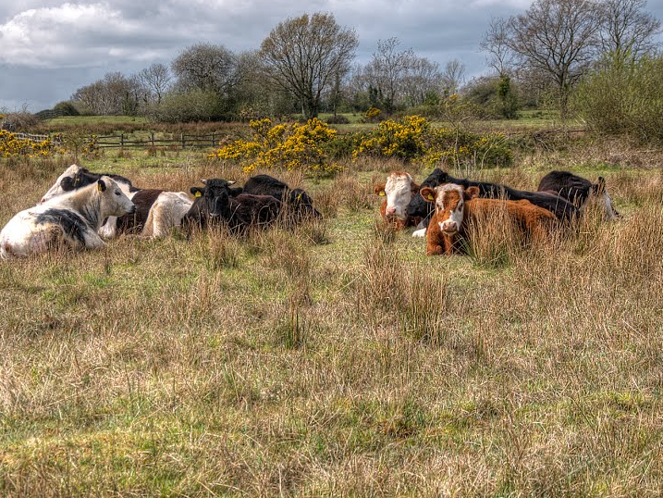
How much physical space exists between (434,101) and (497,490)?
39.7m

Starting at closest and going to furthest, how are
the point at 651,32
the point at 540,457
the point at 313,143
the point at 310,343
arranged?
the point at 540,457 < the point at 310,343 < the point at 313,143 < the point at 651,32

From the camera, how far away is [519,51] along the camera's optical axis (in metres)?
53.3

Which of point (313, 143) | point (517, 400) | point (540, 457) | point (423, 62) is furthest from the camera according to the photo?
point (423, 62)

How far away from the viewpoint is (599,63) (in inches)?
1013

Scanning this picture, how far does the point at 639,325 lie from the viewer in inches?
223

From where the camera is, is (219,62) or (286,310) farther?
(219,62)

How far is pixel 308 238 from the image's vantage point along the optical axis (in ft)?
32.0

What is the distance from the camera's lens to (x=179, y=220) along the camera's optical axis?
10.7m

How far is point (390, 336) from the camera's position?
216 inches

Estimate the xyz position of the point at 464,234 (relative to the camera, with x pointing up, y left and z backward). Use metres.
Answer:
(0.18, -1.65, -9.13)

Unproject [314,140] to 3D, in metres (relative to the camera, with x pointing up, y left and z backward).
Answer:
(3.05, 0.47, -20.44)

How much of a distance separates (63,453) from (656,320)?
445 centimetres

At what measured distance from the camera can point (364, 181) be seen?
17776 mm

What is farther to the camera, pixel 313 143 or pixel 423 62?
pixel 423 62

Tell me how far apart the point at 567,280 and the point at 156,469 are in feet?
14.5

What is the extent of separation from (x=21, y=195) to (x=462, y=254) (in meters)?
10.2

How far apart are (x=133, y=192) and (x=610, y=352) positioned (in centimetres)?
819

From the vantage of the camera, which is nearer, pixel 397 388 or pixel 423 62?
pixel 397 388

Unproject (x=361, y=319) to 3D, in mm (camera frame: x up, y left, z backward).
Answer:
(-578, -239, -5968)

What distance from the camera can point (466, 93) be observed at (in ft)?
171

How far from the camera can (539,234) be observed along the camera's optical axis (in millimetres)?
8562

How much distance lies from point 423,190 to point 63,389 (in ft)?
20.1
